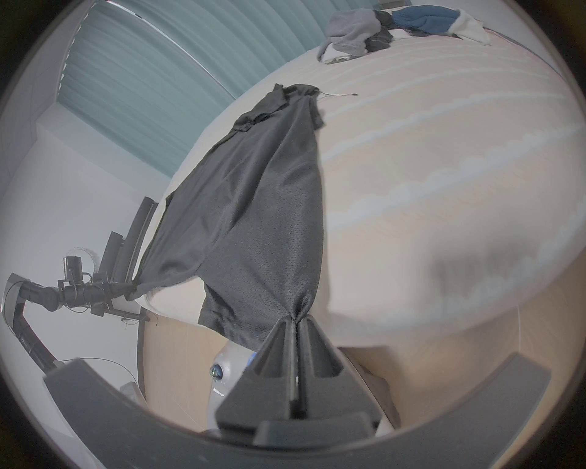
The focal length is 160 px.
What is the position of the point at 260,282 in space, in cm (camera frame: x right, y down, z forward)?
(-2.4, 3.6, 11.5)

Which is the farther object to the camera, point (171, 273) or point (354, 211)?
point (171, 273)

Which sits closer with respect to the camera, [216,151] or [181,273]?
[181,273]

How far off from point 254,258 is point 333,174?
0.316ft

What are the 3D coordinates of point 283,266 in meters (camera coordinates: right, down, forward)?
(-0.007, 0.022, 0.109)

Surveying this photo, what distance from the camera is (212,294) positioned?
142 mm

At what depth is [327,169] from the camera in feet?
0.438

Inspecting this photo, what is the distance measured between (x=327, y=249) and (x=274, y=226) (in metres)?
0.048

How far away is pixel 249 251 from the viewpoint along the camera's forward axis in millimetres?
133

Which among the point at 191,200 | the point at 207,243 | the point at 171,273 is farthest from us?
the point at 191,200

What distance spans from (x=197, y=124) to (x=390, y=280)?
2.110 meters

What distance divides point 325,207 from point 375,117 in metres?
0.116

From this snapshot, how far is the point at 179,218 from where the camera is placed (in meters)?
0.307

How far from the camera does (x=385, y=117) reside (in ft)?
0.392

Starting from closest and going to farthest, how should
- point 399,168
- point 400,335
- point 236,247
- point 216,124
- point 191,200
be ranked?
point 400,335 < point 399,168 < point 236,247 < point 191,200 < point 216,124

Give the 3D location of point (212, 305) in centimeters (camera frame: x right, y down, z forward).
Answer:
(-7.6, 6.8, 13.4)

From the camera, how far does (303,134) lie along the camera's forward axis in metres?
0.156

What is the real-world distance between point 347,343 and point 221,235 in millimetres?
157

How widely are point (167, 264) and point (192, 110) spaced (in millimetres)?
1857

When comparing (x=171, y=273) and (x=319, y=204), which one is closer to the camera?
(x=319, y=204)

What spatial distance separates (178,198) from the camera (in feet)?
1.330

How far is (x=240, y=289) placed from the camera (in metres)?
0.123

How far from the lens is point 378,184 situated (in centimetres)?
10.2
